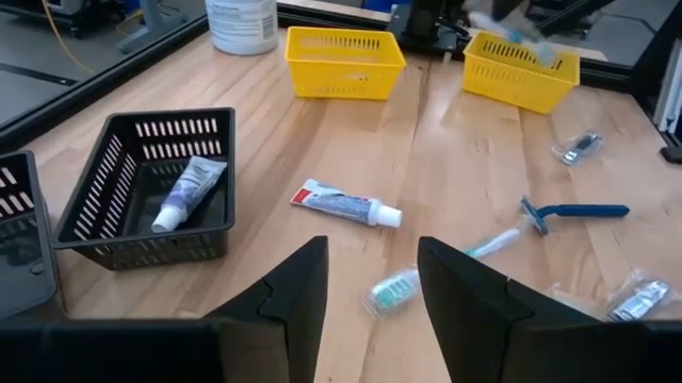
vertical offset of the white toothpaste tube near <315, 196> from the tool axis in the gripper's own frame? Down: 0.057 metres.
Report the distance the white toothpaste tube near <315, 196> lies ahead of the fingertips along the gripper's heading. About 0.210 metres.
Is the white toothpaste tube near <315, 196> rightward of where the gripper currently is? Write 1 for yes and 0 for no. 0
